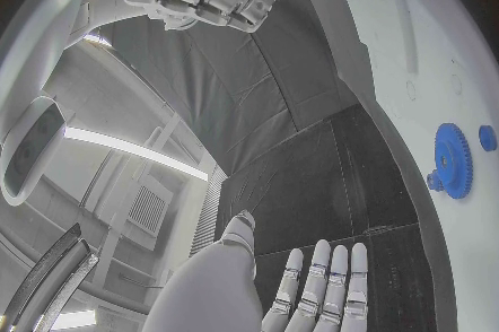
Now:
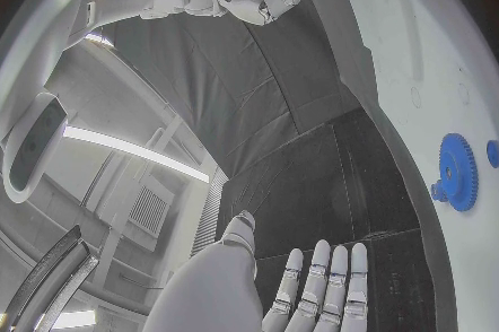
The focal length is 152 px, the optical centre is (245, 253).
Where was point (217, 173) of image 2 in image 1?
[216, 171]
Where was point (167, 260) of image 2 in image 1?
[167, 259]
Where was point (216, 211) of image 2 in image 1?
[215, 209]
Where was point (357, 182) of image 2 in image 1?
[355, 178]
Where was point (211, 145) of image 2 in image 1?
[210, 143]
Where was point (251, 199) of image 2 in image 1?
[249, 196]
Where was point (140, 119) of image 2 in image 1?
[138, 118]
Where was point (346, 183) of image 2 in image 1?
[344, 179]
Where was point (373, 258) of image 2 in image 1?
[372, 253]
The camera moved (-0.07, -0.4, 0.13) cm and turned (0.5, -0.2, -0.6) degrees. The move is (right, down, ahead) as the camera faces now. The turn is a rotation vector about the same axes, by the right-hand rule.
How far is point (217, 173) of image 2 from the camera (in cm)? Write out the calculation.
Match in image 1: (216, 171)
Lens distortion: too large to triangulate
Depth ≈ 169.6 cm
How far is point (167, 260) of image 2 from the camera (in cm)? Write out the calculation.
Match in image 1: (167, 259)
Lens distortion: too large to triangulate
Depth ≈ 185.4 cm
